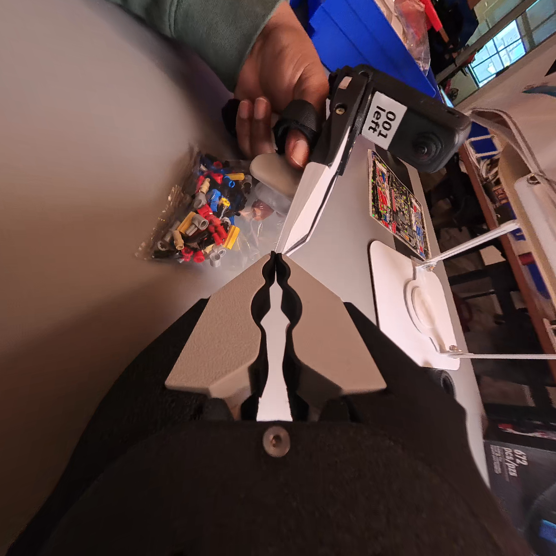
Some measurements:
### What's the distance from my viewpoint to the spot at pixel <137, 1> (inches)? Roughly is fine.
Approximately 7 inches

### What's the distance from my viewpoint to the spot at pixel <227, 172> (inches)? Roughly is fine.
Approximately 7 inches

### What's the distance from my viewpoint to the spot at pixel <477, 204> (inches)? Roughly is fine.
Approximately 56 inches

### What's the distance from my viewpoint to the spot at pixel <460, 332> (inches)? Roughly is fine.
Approximately 17 inches

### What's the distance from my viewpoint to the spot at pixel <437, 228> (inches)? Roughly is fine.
Approximately 80 inches

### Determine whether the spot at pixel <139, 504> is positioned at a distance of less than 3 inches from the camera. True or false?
True

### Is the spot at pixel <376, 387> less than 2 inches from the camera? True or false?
False

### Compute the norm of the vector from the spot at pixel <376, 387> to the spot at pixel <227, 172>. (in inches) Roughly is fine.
Approximately 7 inches

